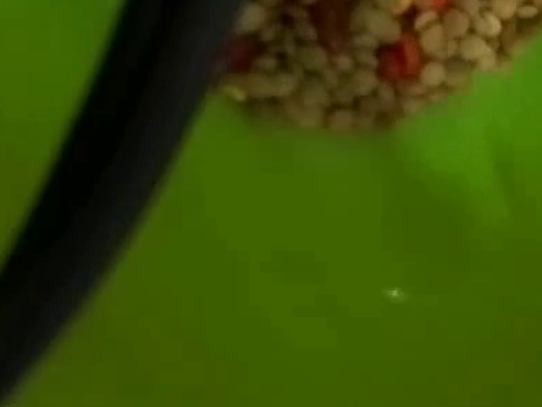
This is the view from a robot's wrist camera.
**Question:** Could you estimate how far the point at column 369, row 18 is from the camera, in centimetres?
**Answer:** I'd estimate 21.2 cm.

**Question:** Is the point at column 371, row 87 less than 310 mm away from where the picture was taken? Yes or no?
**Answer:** yes

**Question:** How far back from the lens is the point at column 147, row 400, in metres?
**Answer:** Looks like 0.157 m.

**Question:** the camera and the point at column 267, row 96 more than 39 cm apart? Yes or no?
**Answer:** no

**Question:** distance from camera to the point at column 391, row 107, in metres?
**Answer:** Roughly 0.224 m.

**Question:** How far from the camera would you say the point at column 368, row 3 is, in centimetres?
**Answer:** About 21.0 cm.

